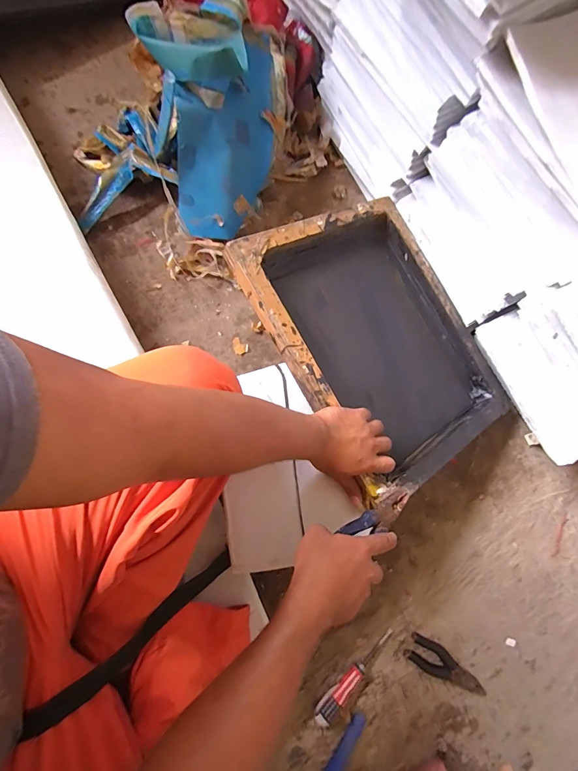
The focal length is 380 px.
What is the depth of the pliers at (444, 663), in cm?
64.6
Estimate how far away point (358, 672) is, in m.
0.615
